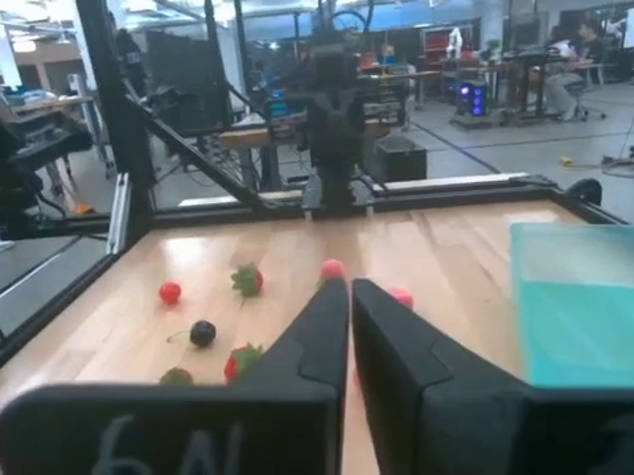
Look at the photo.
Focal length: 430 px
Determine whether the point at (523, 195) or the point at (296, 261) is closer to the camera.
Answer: the point at (296, 261)
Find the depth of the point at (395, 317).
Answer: 3.3 in
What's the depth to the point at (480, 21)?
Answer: 181.2 in
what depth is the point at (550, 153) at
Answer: 152.0 in
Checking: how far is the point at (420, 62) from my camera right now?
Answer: 186.3 in
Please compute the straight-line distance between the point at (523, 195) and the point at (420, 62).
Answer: 176.0 in
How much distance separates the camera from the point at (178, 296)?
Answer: 20.3 in
